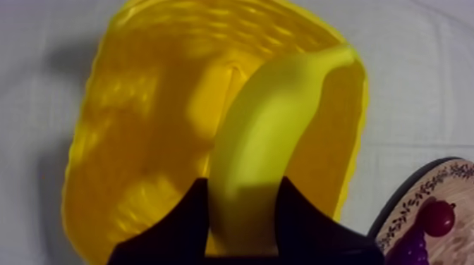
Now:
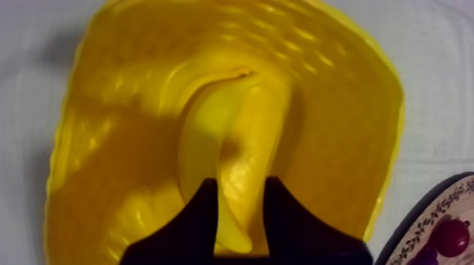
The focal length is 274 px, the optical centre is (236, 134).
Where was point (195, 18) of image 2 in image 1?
[192, 20]
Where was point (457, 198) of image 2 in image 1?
[441, 181]
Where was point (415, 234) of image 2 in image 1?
[401, 213]
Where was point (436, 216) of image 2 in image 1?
[420, 197]
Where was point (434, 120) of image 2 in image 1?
[413, 107]
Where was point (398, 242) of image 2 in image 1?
[385, 220]
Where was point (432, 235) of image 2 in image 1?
[419, 215]
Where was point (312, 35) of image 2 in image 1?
[289, 31]
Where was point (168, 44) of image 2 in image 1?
[169, 42]
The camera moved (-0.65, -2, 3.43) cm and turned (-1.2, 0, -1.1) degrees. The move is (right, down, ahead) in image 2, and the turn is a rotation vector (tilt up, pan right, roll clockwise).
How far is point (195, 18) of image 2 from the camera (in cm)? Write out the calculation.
In image 1: (192, 20)
Lens distortion: too large to triangulate
Depth: about 16.3 cm
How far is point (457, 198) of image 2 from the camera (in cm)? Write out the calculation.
In image 1: (441, 181)
Lens distortion: too large to triangulate
Depth: about 26.4 cm
